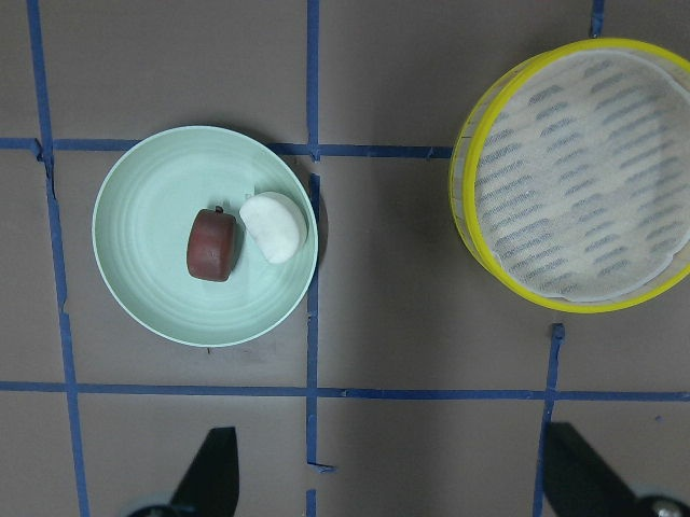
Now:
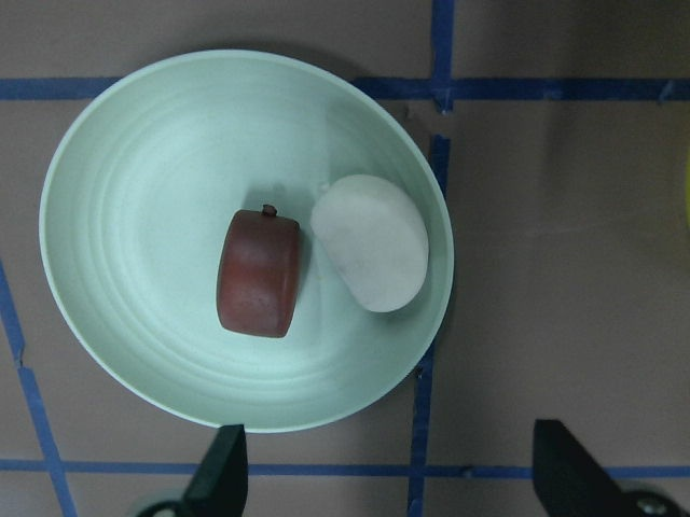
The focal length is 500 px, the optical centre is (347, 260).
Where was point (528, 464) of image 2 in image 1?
[382, 388]
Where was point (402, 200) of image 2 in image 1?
[289, 203]
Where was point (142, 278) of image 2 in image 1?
[145, 251]
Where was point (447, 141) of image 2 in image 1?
[318, 177]
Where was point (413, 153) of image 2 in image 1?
[293, 178]
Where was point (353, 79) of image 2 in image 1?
[267, 143]
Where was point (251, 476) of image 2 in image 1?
[203, 396]
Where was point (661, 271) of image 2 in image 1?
[445, 254]
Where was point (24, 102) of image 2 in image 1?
[90, 151]
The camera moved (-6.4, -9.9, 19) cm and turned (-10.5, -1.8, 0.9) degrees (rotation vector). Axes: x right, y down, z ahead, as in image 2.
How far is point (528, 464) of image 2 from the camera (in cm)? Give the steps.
In image 1: (382, 388)
Lens distortion: small
Without the rotation = (382, 388) rotated by (10.5, 1.8, -0.9) degrees = (398, 293)
Shift in y = 293 - 464 = -171 px
Pixels from centre = 293 - 260 = 33 px
Depth = (focal length * move down - pixels from centre * move ahead) / shift = (500 * (-9.9) - 33 * 19) / (-171) = (-4950 - 627) / (-171) = -5577 / (-171) = 32.6 cm
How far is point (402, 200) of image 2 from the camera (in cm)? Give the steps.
In image 1: (289, 203)
Lens distortion: small
Without the rotation = (289, 203) rotated by (10.5, 1.8, -0.9) degrees = (301, 108)
Shift in x = 301 - 402 = -101 px
Pixels from centre = 301 - 347 = -46 px
Depth = (focal length * move right - pixels from centre * move ahead) / shift = (500 * (-6.4) - (-46) * 19) / (-101) = (-3200 - (-874)) / (-101) = -2326 / (-101) = 23.0 cm
